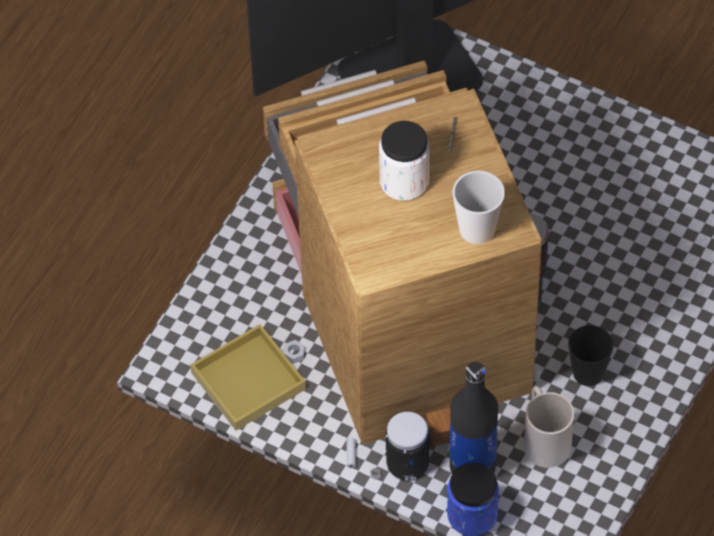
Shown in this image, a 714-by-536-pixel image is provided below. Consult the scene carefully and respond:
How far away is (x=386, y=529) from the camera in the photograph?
20.685 feet

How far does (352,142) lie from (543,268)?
21.07 inches

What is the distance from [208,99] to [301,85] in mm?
194

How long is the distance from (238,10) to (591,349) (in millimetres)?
1751

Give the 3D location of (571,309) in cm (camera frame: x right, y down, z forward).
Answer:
(36.0, 7.0, 556.8)

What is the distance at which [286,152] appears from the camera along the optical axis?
17.653ft

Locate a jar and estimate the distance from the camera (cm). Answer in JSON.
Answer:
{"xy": [407, 446], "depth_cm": 530.2}

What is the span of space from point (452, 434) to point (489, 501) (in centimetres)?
12.4

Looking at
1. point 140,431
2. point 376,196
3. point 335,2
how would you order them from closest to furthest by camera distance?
point 376,196, point 335,2, point 140,431

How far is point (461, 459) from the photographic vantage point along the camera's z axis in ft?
17.480

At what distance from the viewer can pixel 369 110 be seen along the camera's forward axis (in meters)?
5.292

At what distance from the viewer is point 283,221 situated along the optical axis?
5.631 meters

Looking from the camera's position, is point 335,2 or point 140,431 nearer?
point 335,2

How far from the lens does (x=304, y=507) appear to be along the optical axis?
6.332m

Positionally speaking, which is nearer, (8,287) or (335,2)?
(335,2)

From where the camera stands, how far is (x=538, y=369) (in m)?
5.469

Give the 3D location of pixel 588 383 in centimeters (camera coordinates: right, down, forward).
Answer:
(38.2, 19.0, 547.6)

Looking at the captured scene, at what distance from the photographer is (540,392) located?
5371mm
